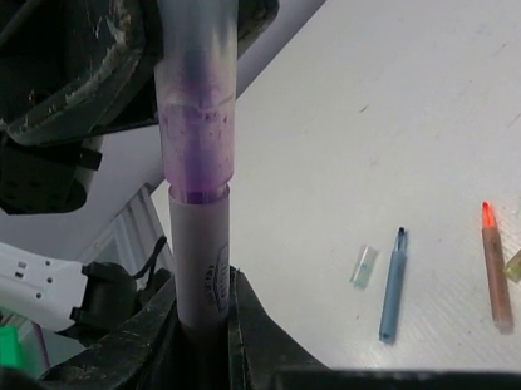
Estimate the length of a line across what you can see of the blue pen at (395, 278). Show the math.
True size ≈ 10.5 cm
Edges: (386, 343), (403, 229)
Size in the image = √((403 − 386)² + (343 − 229)²) = 115 px
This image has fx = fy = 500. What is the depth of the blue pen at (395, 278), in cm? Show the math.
Distance from the camera = focal length × true size / size in the image = 500 × 10.5 / 115 = 45.7 cm
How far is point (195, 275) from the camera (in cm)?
10.1
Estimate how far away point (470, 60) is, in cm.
48.6
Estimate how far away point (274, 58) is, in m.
0.762
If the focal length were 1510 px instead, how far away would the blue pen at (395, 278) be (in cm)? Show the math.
Distance from the camera = focal length × true size / size in the image = 1510 × 10.5 / 115 = 137.9 cm
